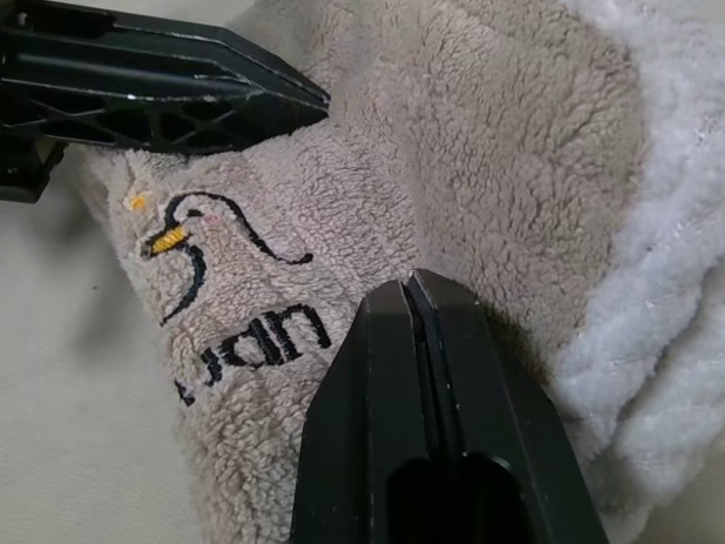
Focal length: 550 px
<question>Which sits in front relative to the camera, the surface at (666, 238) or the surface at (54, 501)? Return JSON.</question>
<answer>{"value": "surface at (666, 238)"}</answer>
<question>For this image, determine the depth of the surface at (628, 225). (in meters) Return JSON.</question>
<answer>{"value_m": 0.065}</answer>
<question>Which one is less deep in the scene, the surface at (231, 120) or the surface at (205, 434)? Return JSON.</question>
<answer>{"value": "surface at (205, 434)"}</answer>
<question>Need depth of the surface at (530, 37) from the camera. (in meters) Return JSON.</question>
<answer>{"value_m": 0.078}</answer>
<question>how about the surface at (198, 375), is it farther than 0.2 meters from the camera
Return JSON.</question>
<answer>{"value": false}</answer>
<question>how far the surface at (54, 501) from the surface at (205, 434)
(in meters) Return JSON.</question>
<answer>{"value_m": 0.041}</answer>
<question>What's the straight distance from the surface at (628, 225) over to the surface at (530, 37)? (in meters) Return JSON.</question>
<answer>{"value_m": 0.032}</answer>
